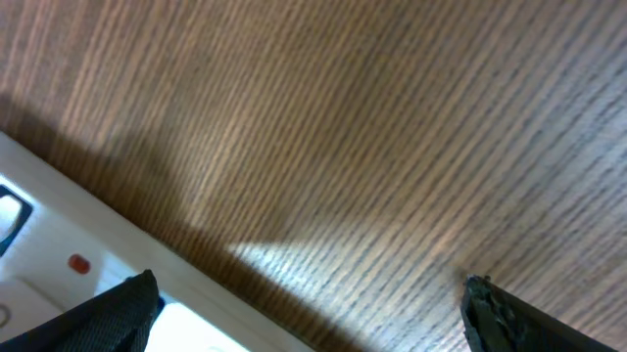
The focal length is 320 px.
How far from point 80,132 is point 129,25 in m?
0.04

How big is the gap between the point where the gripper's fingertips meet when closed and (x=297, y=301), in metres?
0.02

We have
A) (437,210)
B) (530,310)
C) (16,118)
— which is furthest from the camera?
(16,118)

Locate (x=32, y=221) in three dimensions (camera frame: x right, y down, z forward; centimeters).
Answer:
(-9.0, 1.5, 10.2)

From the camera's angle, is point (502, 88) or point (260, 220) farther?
point (260, 220)

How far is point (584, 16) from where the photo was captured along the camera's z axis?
0.08 meters

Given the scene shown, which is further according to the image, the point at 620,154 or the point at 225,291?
the point at 225,291

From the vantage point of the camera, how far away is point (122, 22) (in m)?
0.10

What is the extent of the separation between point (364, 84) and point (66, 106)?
10.7 cm

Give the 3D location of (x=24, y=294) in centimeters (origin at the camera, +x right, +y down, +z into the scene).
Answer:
(-8.4, 3.5, 9.2)

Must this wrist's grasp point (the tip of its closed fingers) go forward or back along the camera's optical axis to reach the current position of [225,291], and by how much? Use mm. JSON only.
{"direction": "forward", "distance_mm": 18}

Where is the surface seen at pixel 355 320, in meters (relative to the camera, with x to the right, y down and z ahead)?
(0.015, 0.049, 0.108)

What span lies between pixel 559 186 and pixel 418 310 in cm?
5.5

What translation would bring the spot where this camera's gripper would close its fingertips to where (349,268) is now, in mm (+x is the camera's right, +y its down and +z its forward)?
(13, -4, 9)

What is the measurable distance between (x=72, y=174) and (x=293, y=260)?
0.09m

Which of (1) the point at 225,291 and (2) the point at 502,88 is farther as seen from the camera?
(1) the point at 225,291

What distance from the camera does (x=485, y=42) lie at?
0.08 metres

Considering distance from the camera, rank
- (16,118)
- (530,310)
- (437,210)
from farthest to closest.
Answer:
1. (16,118)
2. (437,210)
3. (530,310)

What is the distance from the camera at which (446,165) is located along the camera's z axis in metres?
0.09

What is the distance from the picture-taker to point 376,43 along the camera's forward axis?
0.09 m

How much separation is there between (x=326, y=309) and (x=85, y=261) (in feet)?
0.26

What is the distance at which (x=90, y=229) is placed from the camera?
0.339 feet

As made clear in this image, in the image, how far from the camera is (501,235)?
0.303 ft

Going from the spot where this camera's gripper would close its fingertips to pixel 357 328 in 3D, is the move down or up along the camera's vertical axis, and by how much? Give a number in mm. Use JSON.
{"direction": "down", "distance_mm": 17}

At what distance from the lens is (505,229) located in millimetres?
92

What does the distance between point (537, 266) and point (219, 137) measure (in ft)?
0.34

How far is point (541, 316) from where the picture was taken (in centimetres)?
6.8
